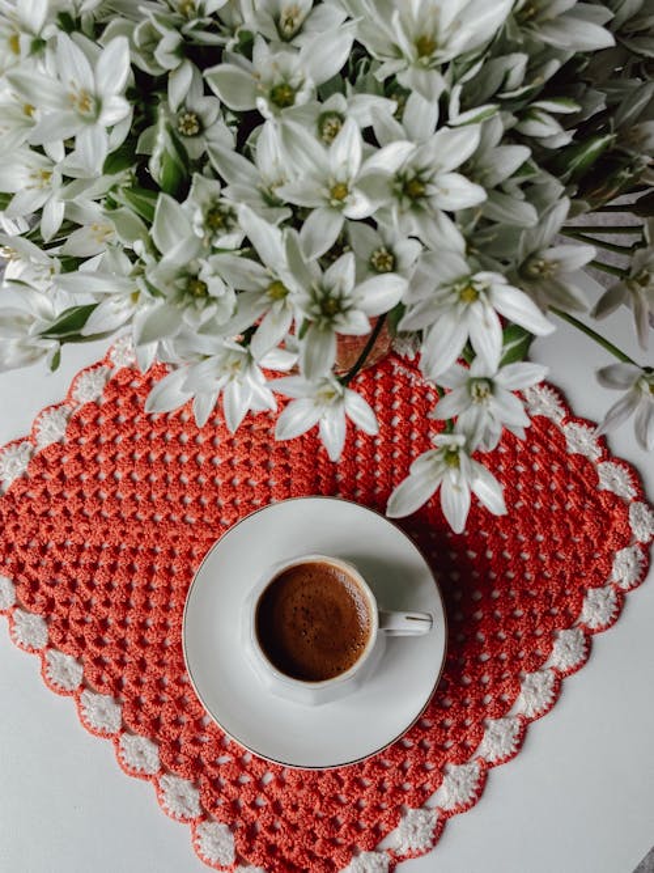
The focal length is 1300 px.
[request] How wide does the green stem at (594, 335) measure, in centimetres?
[reply] 0.3 centimeters
[request] How long is it, the green leaf at (169, 160), in centimetres?
[reply] 2.7 centimeters
[request] Quick one: depth of the white coffee cup at (357, 668), in centimetres?
[reply] 54.5 centimeters
